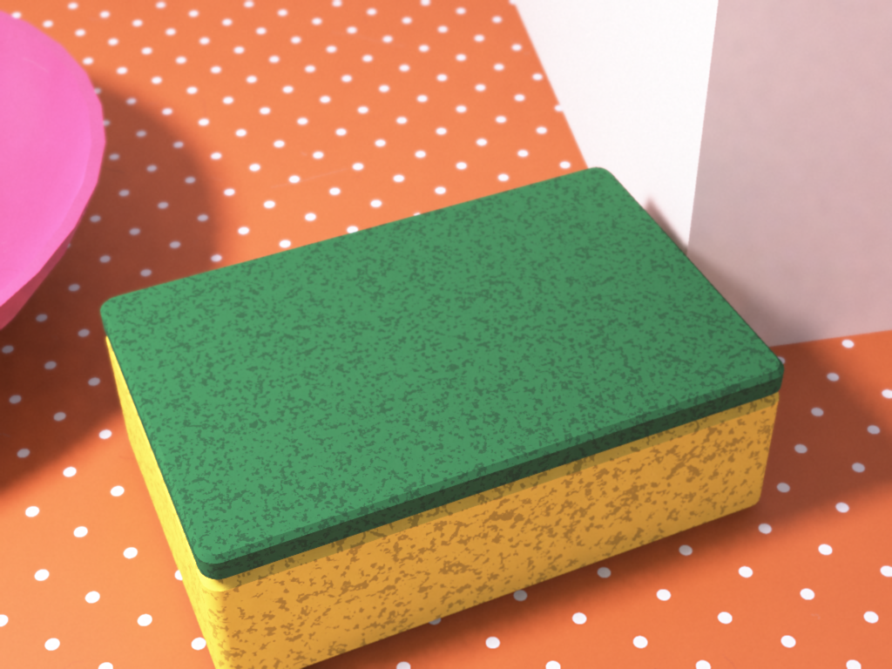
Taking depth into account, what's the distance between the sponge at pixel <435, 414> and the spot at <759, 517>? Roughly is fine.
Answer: 0.07 m
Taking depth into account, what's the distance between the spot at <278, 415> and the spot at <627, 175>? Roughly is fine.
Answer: 0.12 m
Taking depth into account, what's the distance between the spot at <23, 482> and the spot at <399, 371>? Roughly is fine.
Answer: 0.09 m
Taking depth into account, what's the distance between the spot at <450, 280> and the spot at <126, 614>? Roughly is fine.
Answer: 0.09 m
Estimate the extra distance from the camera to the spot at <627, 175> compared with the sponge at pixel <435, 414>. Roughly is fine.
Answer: 0.08 m
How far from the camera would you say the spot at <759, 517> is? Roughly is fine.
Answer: 0.29 m
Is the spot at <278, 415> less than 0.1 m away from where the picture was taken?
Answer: No
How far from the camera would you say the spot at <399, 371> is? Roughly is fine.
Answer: 0.26 m
